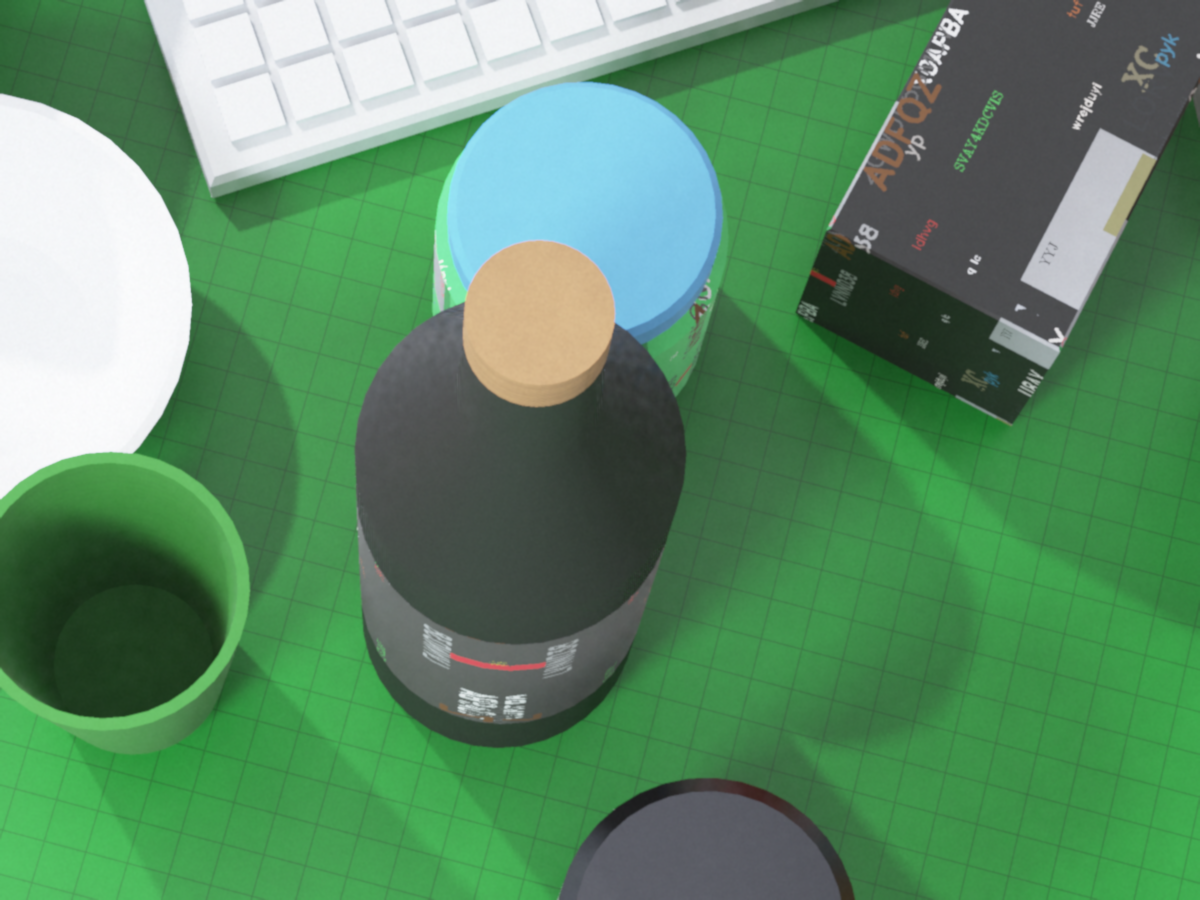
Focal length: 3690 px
Question: Of the bottle at (513, 501) and the spot at (631, 170), which one is farther from the camera?
Answer: the spot at (631, 170)

Question: Camera distance of the spot at (301, 662)?
Answer: 1.018 m

Question: how far is the cup at (118, 599) from the bottle at (513, 501) in real life
Answer: 0.245 m

Question: What's the z-distance of the cup at (118, 599) from the camera?
Answer: 1.015 m

Question: What distance is the spot at (322, 769) from the camera at?
Answer: 1.011 m

Question: the depth at the spot at (69, 602)?
Answer: 1.005 m

